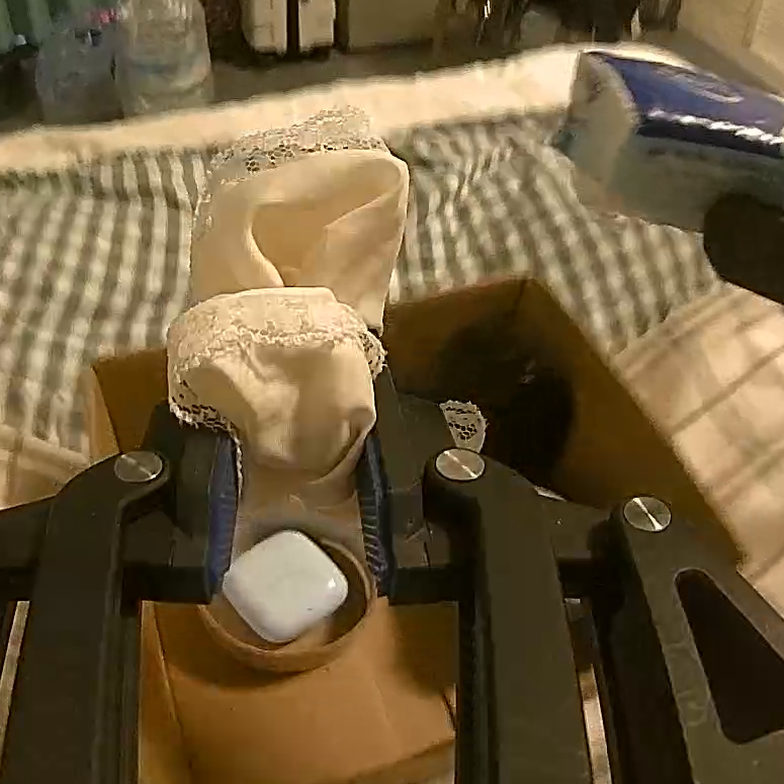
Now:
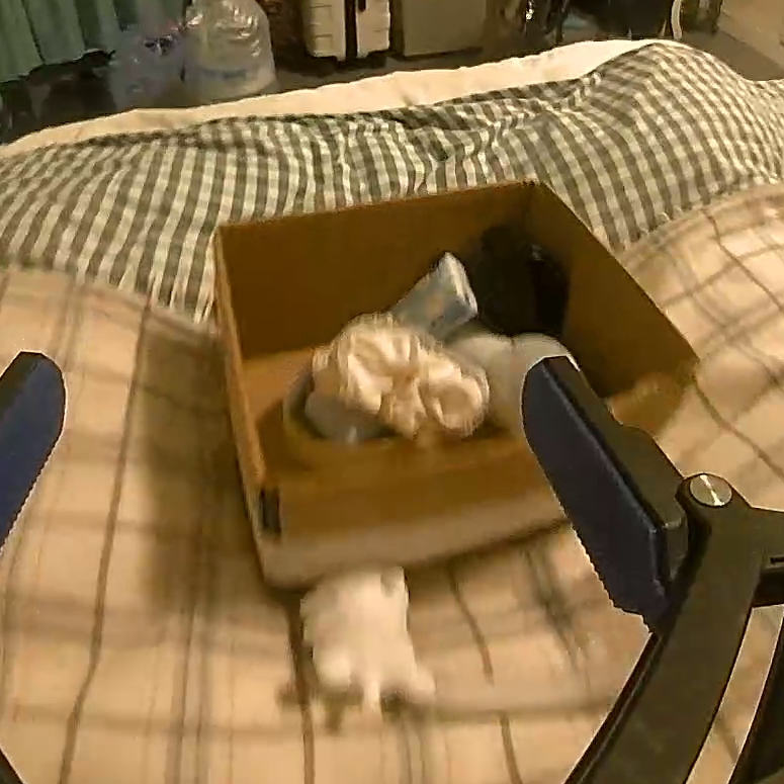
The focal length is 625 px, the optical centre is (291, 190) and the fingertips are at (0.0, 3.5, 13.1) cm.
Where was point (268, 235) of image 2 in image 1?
[150, 367]
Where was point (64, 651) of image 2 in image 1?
out of view
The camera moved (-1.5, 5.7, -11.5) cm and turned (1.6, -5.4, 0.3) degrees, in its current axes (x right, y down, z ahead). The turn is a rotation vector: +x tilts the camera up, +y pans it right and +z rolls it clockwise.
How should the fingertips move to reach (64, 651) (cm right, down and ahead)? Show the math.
In image 1: out of view, so can't triangulate
Depth by eye ≈ 20.7 cm
Right of the camera ≈ -10.1 cm
Down from the camera ≈ 20.5 cm
Offset = (right, down, depth) − fingertips = (-10.1, 20.5, 20.7) − (0.0, 3.5, 13.1) = (-10.1, 17.0, 7.6) cm
Between the fingers? no
